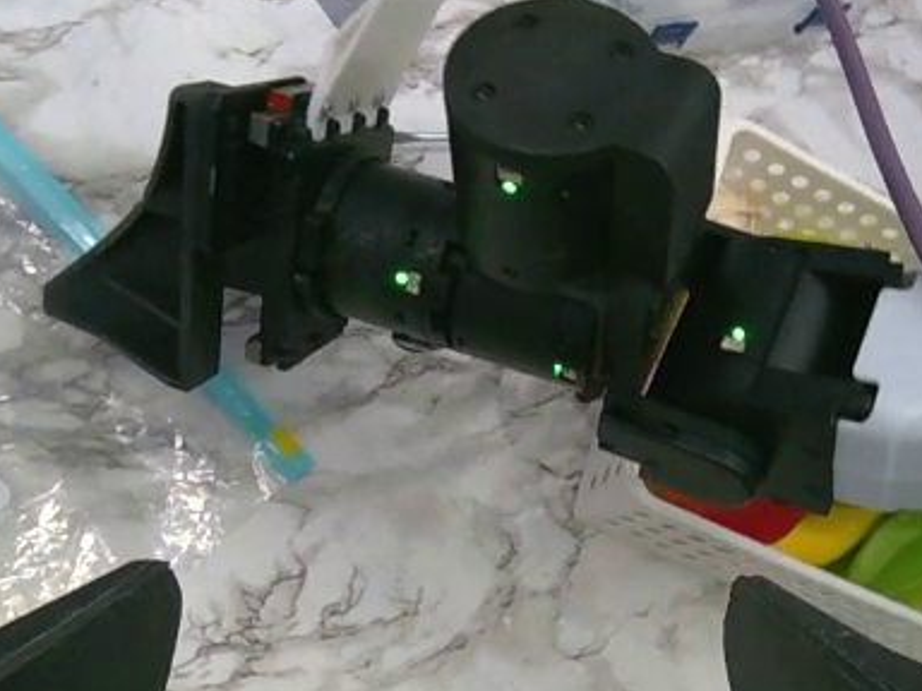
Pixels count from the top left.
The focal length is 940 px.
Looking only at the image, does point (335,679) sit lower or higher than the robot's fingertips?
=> Point (335,679) is lower in the image.
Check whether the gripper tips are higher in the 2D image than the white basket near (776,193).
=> No.
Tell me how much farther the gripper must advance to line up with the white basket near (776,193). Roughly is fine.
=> Around 0.35 m to go.
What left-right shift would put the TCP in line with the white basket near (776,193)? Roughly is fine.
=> For the white basket near (776,193): 0.16 m to the right.
